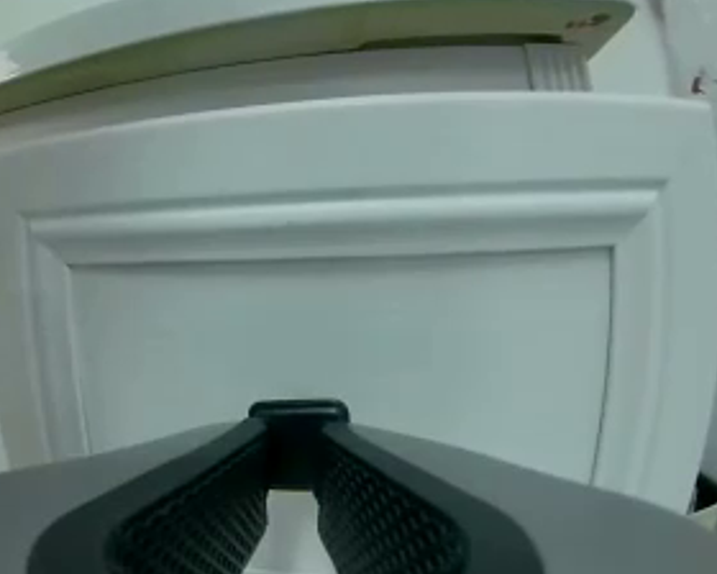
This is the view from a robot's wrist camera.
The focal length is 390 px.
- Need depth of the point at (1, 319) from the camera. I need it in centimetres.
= 12.4
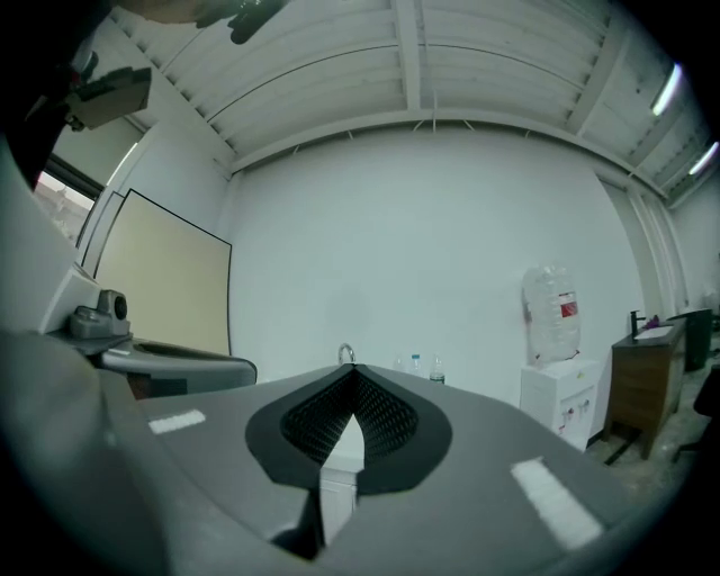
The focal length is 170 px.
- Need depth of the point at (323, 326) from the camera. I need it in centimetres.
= 89.1
